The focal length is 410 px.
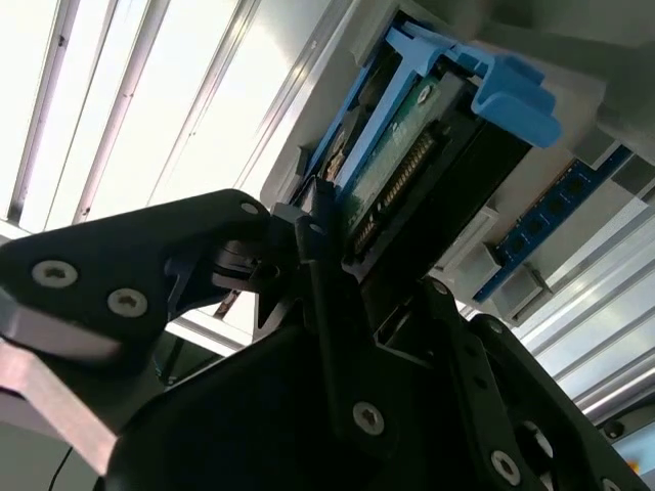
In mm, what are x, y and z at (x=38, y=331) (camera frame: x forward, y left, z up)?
(61, 44, -14)

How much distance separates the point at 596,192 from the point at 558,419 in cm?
20.9

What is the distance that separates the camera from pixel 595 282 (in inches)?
11.84

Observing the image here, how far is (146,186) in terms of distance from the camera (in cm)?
26.8

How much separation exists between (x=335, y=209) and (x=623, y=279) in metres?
0.268

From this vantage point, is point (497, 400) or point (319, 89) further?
point (319, 89)

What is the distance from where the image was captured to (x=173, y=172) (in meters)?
0.262

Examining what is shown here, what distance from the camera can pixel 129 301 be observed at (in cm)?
6.9

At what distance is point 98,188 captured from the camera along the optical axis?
0.886ft

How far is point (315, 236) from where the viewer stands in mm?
114

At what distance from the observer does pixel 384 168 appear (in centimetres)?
12.5

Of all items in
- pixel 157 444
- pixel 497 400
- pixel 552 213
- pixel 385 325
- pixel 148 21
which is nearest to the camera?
pixel 157 444

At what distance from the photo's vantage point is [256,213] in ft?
0.356

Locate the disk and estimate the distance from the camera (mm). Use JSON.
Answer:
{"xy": [410, 154], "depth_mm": 110}

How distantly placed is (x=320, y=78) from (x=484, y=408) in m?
0.196

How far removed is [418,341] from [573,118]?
192 mm

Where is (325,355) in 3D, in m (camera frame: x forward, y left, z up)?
(0.073, 0.000, -0.020)

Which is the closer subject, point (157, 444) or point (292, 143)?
point (157, 444)
